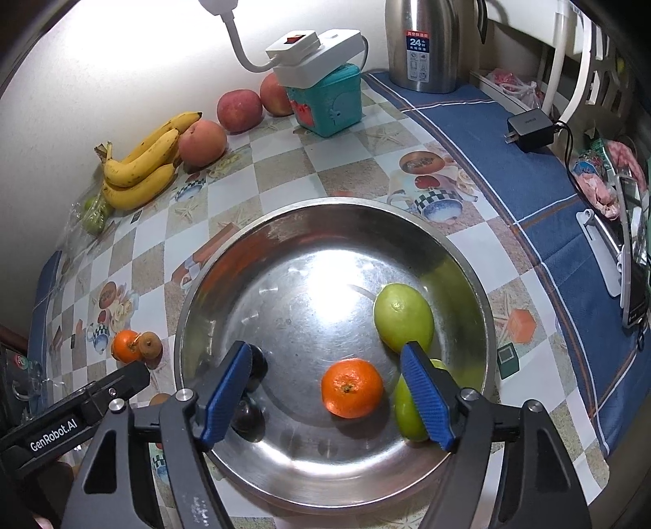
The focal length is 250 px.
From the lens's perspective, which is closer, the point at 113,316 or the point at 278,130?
the point at 113,316

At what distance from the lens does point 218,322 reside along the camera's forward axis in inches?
7.77

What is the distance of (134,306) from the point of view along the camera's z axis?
235 millimetres

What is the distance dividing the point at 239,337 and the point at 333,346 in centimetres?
8.0

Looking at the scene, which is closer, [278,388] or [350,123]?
[278,388]

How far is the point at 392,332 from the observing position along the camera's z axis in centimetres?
14.8

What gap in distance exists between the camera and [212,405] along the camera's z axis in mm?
67

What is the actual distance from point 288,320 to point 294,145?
0.726 feet

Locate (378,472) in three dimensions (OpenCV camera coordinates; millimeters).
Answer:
(37, 133, 132)

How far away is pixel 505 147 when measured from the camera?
0.758 feet

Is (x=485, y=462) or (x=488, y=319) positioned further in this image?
(x=488, y=319)

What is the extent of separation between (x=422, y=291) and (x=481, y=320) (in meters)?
0.05

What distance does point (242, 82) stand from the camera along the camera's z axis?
312 mm

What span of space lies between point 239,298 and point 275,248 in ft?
0.18

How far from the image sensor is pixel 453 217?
0.670 feet

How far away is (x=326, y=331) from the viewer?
0.616 ft

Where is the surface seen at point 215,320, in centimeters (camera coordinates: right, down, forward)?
(-9.2, 3.5, 19.6)
